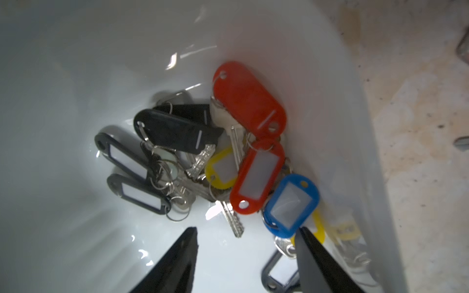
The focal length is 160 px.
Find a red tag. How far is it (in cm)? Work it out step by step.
Location: (251, 105)
Opposite edges: (218, 69), (279, 135)
Apparent size = sqrt((279 - 218)**2 + (135 - 69)**2) = 90 px
Physical size ~ 4.8 cm
Distance from the camera = focal length * physical size / apparent size = 160 * 4.8 / 90 = 8.5 cm
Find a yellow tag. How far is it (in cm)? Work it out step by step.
Location: (220, 168)
Opposite edges: (217, 153), (225, 189)
Apparent size = sqrt((225 - 217)**2 + (189 - 153)**2) = 37 px
Physical size ~ 2.1 cm
Distance from the camera = focal length * physical size / apparent size = 160 * 2.1 / 37 = 9.1 cm
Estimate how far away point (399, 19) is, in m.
0.09
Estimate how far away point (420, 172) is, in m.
0.10
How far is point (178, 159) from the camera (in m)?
0.10
